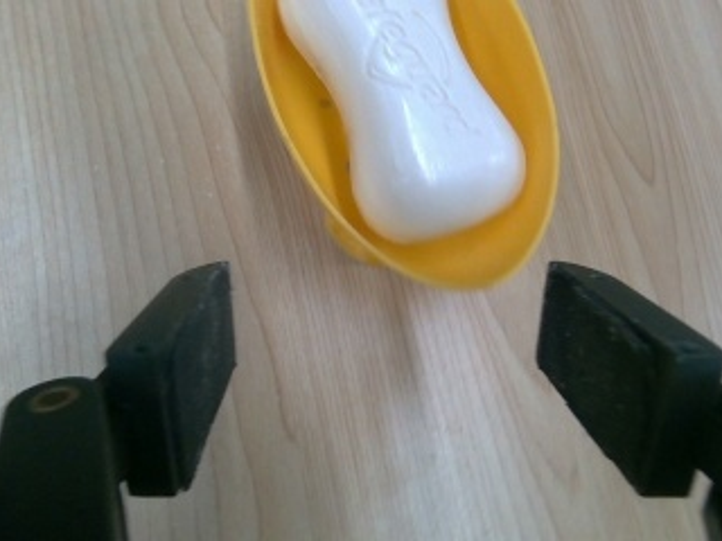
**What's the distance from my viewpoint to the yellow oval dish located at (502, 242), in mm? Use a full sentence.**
The distance between the lens and the yellow oval dish located at (502, 242) is 135 millimeters.

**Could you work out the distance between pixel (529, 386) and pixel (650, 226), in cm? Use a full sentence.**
Going straight from pixel (529, 386) to pixel (650, 226) covers 8.1 centimeters.

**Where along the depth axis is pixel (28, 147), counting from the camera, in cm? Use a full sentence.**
Pixel (28, 147) has a depth from the camera of 17.5 centimeters.

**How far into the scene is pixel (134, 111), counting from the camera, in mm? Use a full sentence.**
Relative to the camera, pixel (134, 111) sits at a depth of 181 millimeters.

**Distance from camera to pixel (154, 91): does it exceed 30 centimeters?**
no

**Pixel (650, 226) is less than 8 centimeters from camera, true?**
no

